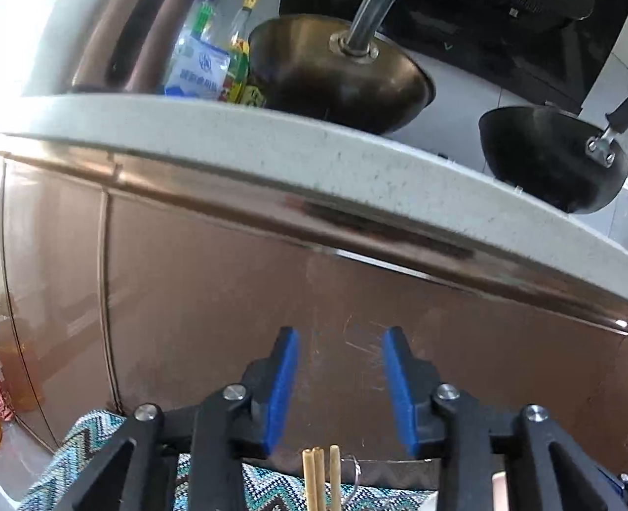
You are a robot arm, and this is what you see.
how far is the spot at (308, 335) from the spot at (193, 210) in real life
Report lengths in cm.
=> 12.9 cm.
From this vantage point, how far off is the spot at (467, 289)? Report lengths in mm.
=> 206 mm.
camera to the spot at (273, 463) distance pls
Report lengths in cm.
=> 27.8 cm.
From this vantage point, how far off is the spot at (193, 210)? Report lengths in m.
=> 0.214 m.
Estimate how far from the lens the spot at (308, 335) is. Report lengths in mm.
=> 229 mm.
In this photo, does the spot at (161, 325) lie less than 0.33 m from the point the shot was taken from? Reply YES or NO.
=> YES.
